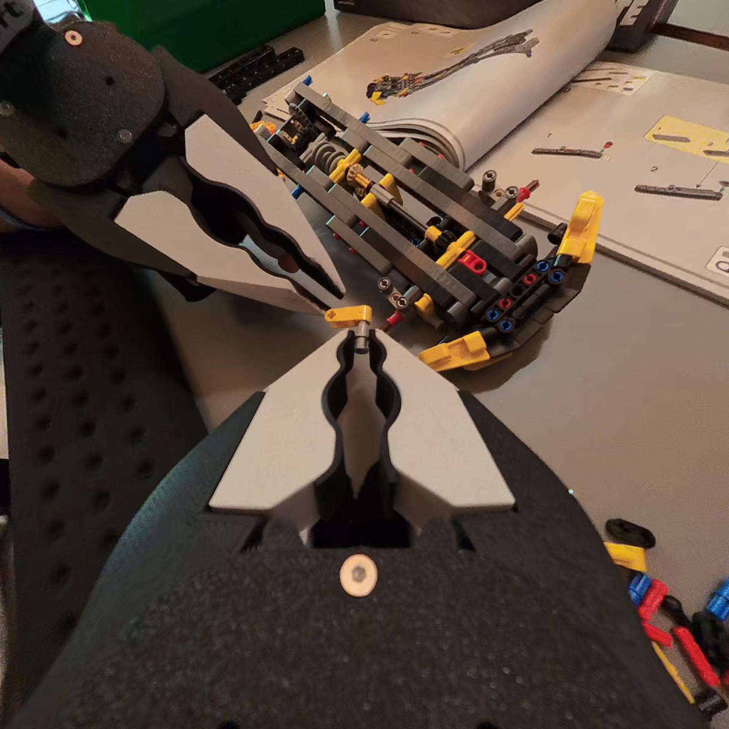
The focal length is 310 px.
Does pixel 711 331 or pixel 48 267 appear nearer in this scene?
pixel 711 331

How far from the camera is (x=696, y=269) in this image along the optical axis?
17.2 centimetres

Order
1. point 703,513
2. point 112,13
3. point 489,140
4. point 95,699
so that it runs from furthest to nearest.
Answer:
point 112,13 → point 489,140 → point 703,513 → point 95,699

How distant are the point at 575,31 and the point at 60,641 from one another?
48.2cm

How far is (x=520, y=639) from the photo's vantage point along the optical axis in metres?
0.043

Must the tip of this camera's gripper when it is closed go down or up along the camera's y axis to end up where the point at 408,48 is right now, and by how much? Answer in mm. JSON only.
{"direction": "up", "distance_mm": 338}

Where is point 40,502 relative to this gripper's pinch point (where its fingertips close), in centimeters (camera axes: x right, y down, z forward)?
(-16.3, 8.5, 0.2)

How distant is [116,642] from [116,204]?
161 mm

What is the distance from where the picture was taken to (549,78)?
235mm

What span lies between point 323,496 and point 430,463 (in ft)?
0.086

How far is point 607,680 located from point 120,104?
0.733ft

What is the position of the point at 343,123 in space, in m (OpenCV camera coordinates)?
(-0.014, -0.159, 0.202)

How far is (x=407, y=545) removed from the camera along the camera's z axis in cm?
13.9

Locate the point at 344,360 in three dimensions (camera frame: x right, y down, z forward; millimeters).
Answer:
(-7, -2, 117)

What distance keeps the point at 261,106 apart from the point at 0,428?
379mm

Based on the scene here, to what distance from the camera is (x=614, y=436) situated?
0.475ft

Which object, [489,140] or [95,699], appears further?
[489,140]

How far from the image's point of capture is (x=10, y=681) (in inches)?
5.48

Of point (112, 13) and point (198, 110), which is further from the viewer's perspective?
point (112, 13)

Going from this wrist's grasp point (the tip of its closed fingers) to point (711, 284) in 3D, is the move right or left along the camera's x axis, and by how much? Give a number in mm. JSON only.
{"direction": "right", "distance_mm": 189}

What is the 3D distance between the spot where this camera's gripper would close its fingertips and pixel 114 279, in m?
0.201

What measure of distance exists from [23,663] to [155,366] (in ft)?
0.448

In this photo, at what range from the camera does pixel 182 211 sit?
0.139 meters

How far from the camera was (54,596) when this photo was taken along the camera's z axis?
13.4 centimetres

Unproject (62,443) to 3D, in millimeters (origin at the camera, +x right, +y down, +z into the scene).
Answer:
(-165, 43, 168)

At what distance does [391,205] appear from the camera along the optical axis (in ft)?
0.603

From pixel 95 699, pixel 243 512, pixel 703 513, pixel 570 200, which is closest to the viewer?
pixel 95 699
